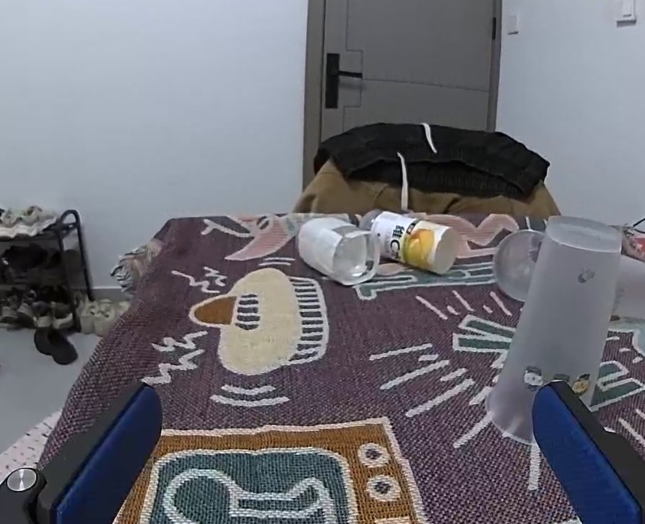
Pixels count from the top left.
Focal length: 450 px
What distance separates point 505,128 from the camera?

6.0ft

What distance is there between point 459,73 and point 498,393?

6.2ft

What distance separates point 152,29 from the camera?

5.2ft

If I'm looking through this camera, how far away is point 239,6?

5.3ft

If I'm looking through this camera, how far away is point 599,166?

4.1ft

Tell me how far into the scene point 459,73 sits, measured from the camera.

6.0ft

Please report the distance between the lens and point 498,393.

1.0ft

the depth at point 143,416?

0.3ft

